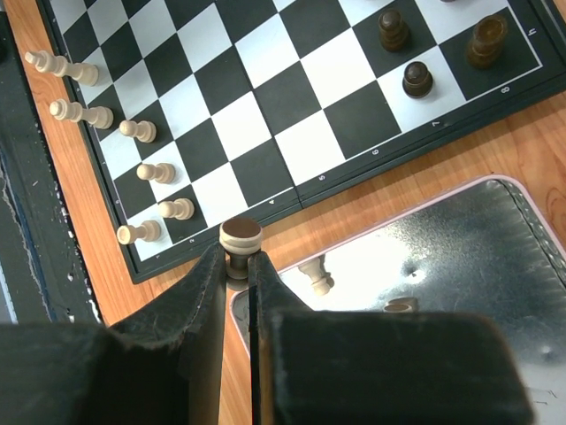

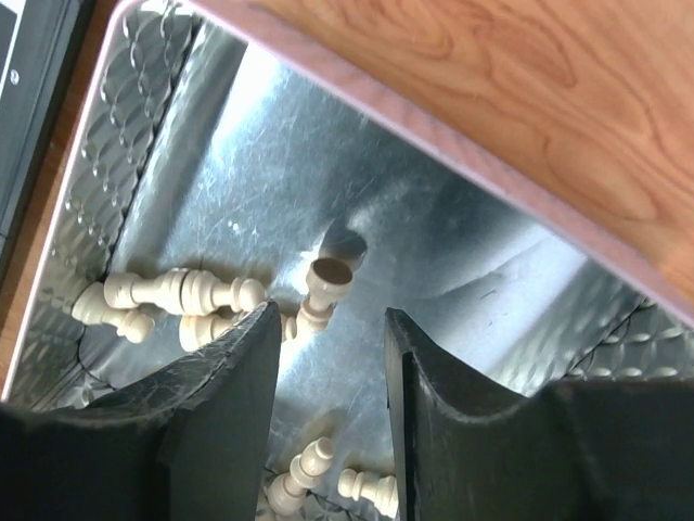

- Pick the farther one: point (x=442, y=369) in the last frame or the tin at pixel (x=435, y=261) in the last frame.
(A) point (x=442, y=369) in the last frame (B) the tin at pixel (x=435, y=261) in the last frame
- B
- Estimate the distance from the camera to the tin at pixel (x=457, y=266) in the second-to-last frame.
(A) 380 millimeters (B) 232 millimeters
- B
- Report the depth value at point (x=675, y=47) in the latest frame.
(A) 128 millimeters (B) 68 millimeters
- A
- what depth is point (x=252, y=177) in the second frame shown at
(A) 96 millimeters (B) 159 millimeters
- B
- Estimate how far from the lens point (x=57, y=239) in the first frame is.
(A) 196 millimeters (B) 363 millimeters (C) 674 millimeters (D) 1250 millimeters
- B
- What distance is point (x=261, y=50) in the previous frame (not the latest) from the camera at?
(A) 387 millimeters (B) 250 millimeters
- B
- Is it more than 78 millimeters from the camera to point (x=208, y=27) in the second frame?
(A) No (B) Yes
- B
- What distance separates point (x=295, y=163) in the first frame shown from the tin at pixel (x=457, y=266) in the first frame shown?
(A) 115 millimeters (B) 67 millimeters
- A
